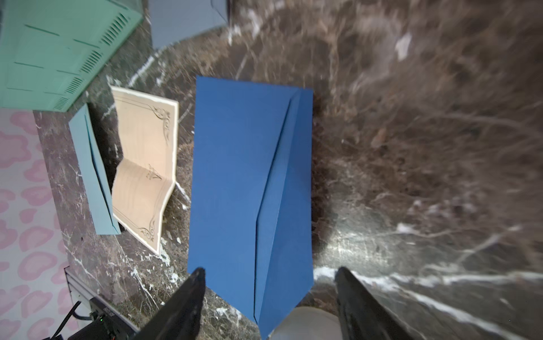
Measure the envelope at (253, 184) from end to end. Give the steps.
Physical size ≈ 19.8 cm
Edge pixels: (248, 317), (258, 83)
Size in pixels = √((258 - 248)² + (317 - 83)²) = 234 px
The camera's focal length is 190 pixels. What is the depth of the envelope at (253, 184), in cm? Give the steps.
Depth = focal length × physical size / size in pixels = 190 × 19.8 / 234 = 16.1 cm
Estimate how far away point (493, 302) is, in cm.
10.5
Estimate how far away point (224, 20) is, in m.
0.161
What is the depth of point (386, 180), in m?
0.122
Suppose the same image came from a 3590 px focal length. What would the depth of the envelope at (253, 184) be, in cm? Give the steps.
Depth = focal length × physical size / size in pixels = 3590 × 19.8 / 234 = 303.8 cm
